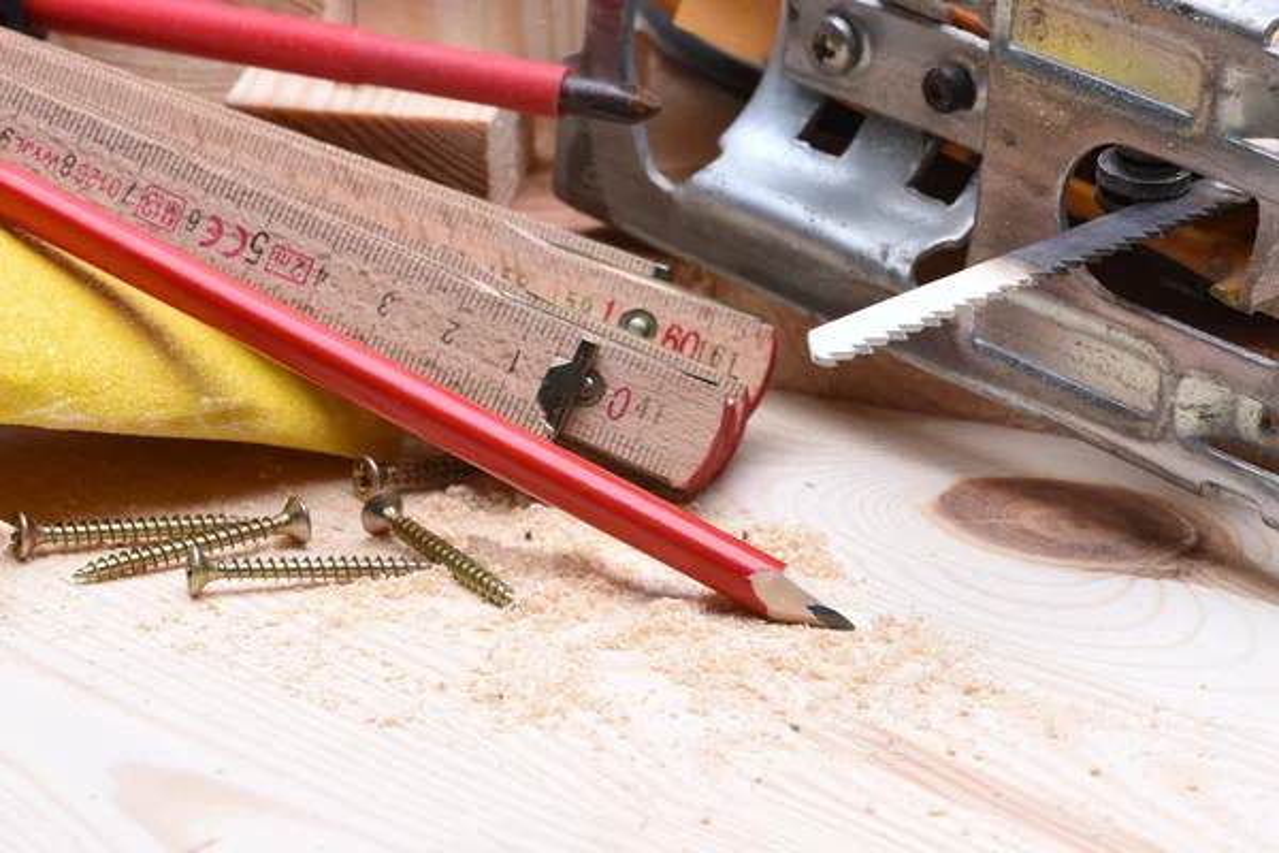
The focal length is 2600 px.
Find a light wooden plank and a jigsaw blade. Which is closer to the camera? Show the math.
Light wooden plank: pixel (397, 129), depth ~ 47.0 cm
Jigsaw blade: pixel (1009, 271), depth ~ 36.9 cm
Compare the depths: 36.9 < 47.0
Closer to the camera: jigsaw blade
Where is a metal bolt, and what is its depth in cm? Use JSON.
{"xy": [293, 568], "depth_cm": 36.9}
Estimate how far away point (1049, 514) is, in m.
0.396
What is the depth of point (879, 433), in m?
0.424
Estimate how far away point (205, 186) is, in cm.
40.5
